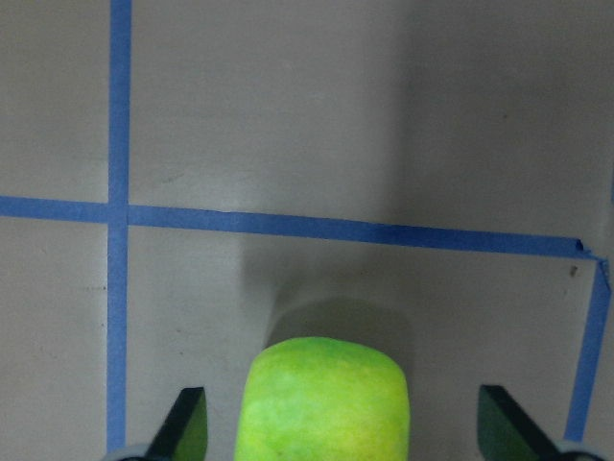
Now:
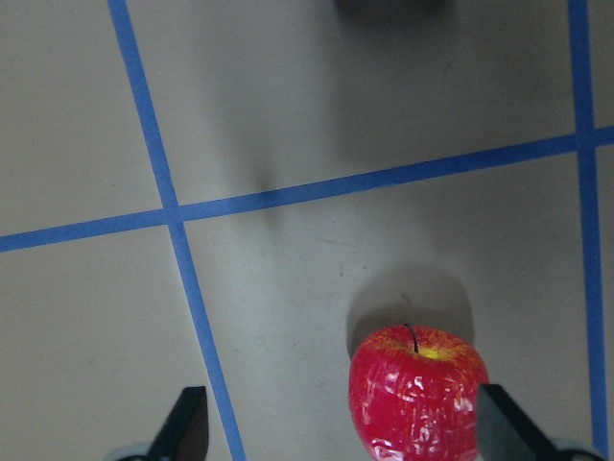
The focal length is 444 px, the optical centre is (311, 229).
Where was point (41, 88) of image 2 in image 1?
out of view
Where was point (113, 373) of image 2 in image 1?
out of view
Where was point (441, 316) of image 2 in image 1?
out of view
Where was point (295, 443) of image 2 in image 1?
out of view
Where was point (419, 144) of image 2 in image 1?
out of view
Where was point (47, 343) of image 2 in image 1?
out of view
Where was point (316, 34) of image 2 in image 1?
out of view
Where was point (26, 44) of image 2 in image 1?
out of view
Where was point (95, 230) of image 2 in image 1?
out of view
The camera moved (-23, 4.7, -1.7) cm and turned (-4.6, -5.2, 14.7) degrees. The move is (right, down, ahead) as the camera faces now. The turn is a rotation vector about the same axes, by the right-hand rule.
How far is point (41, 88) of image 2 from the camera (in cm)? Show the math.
Same point in image 1: out of view, so can't triangulate
Depth by eye ≈ 25.0 cm
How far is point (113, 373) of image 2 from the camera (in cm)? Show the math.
Same point in image 1: out of view, so can't triangulate
Depth by eye ≈ 29.5 cm
